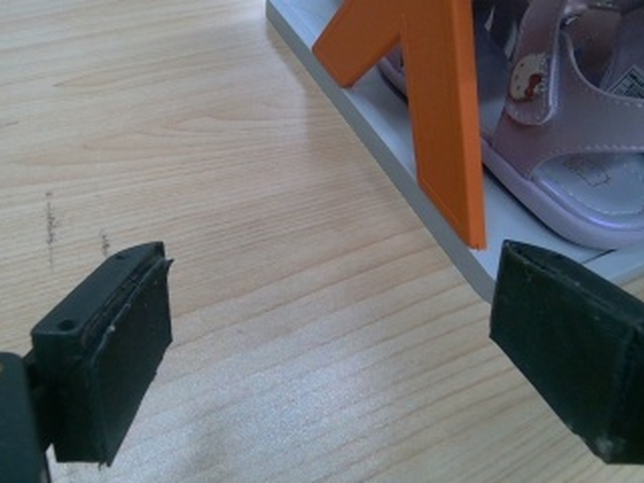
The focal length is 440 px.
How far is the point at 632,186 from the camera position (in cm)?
18.2

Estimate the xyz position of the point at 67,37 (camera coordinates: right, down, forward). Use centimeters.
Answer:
(-15.5, -12.4, 25.1)

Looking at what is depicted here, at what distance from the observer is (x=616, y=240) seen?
17.4 centimetres

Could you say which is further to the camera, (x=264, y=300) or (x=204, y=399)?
(x=264, y=300)

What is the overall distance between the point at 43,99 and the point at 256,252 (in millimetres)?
150

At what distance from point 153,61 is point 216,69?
3.7 cm

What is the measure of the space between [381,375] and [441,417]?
0.075 ft

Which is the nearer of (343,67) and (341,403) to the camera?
(341,403)

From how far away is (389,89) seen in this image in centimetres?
23.3

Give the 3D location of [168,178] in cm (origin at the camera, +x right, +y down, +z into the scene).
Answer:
(-7.0, -2.9, 19.4)

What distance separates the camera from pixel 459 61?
0.478 feet

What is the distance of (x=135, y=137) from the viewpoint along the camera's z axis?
207 millimetres

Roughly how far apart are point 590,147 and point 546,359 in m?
0.10

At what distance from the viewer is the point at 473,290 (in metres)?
0.17

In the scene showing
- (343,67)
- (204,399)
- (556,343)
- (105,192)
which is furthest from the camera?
(343,67)

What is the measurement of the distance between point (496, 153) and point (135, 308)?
0.16 metres

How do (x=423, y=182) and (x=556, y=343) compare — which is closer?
(x=556, y=343)

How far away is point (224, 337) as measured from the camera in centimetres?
15.4

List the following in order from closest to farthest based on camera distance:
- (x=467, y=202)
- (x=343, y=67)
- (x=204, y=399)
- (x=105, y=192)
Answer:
1. (x=204, y=399)
2. (x=467, y=202)
3. (x=105, y=192)
4. (x=343, y=67)

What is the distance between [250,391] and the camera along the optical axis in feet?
0.47

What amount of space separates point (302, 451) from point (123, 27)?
10.45 inches

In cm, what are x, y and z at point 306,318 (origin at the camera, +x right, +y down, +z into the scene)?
(-0.6, 2.9, 16.1)

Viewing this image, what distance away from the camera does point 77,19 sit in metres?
0.26
